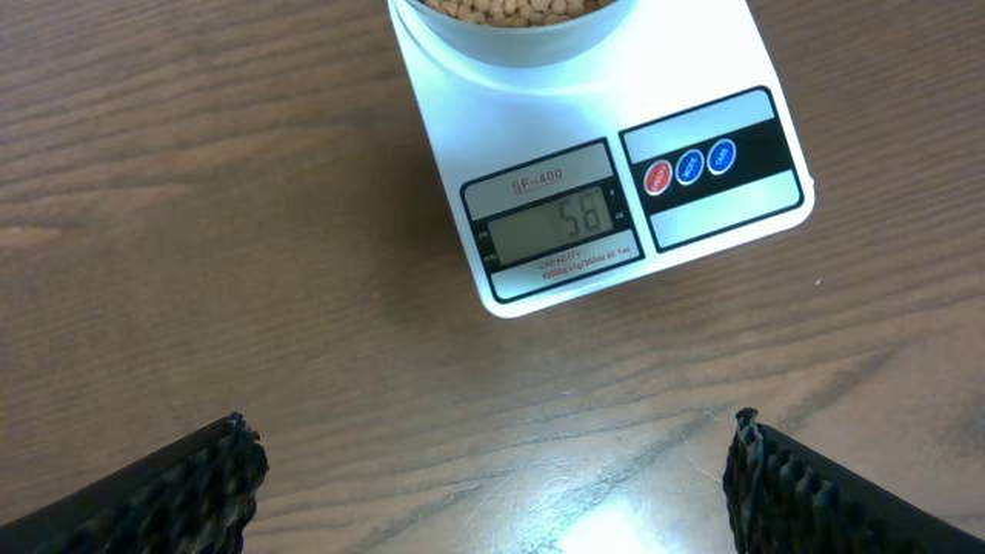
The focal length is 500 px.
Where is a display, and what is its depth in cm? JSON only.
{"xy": [565, 220], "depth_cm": 21.7}
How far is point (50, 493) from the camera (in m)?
0.237
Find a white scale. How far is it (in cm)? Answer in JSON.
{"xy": [621, 156], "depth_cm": 21.6}
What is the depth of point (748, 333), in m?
0.224
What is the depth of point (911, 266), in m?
0.222
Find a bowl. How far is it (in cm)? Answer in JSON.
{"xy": [514, 46], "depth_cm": 18.5}
